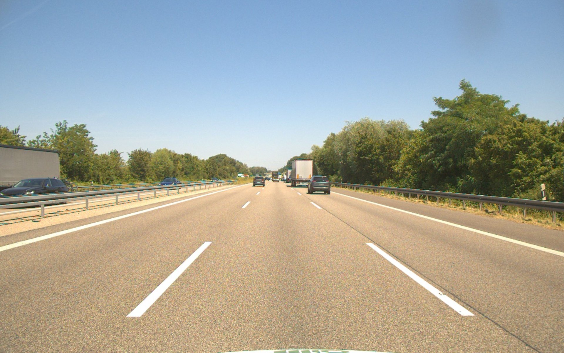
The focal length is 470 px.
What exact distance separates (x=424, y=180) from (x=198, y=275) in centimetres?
3827

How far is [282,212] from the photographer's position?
20.2 metres

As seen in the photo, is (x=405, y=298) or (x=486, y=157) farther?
(x=486, y=157)

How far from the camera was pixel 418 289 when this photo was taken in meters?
6.56

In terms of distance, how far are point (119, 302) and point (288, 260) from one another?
3552 millimetres

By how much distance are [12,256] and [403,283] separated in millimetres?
7093

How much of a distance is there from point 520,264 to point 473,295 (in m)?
2.88

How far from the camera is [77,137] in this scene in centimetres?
6979

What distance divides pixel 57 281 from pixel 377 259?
17.8 ft

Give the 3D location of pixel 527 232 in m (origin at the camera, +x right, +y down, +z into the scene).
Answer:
(7.04, 1.63, 13.87)

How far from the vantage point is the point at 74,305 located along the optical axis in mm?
5463

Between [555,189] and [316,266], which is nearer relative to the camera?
[316,266]

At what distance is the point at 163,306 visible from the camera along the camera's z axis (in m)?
5.58

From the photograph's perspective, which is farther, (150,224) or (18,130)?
(18,130)

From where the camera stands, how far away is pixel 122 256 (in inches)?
347

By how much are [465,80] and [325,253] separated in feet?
98.9

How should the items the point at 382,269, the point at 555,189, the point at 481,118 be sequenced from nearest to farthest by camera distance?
the point at 382,269 → the point at 555,189 → the point at 481,118

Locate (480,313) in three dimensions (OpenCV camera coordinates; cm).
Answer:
(220, 151, 540)

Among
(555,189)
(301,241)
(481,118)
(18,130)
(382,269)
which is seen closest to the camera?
(382,269)

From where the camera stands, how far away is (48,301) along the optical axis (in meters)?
5.77

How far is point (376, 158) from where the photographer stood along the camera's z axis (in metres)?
63.5

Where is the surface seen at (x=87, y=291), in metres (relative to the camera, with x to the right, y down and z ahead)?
(-2.54, 1.43, 6.04)

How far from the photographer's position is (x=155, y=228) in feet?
45.1
